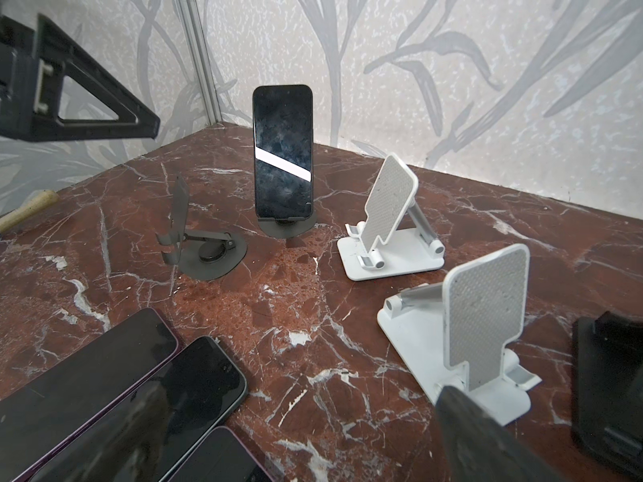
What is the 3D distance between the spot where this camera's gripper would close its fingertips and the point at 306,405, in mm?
137

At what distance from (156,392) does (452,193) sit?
1.437ft

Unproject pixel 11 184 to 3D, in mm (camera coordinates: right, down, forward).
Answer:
(-589, -99, 467)

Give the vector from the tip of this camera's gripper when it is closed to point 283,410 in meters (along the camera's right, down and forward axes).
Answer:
(-0.023, 0.073, 0.115)

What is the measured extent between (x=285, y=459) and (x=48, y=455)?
0.573 feet

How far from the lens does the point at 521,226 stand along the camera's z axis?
36.7cm

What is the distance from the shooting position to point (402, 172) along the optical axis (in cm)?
25.8

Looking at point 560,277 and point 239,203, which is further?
point 239,203

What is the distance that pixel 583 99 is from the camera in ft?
1.235

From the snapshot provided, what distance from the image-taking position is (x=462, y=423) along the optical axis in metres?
0.084

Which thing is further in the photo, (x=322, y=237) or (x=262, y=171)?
(x=322, y=237)

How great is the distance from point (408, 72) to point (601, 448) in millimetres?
475

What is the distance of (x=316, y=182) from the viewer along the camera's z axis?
0.464m

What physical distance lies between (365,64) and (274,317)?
44.6 centimetres

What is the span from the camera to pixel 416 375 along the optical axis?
0.730 ft

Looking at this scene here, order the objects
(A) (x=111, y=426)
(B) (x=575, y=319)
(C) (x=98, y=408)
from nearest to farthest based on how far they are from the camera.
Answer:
1. (A) (x=111, y=426)
2. (C) (x=98, y=408)
3. (B) (x=575, y=319)

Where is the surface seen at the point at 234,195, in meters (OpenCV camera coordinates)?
(-0.145, -0.070, 0.439)

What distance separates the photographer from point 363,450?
192mm

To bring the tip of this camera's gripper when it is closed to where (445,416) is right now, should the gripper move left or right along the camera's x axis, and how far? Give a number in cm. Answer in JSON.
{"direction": "right", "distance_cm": 4.8}

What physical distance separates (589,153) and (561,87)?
92 millimetres

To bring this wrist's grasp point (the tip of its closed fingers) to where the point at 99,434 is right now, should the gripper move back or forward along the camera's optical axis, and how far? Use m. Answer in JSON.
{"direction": "back", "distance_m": 0.028}

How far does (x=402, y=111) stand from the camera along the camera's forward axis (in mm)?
501

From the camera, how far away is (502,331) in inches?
7.54

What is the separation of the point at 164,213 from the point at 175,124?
40.1cm

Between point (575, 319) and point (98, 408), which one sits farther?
point (575, 319)

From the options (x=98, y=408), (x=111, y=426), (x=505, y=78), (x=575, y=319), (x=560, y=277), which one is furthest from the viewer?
(x=505, y=78)

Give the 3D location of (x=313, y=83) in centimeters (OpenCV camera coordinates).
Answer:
(-1.9, -30.4, 56.5)
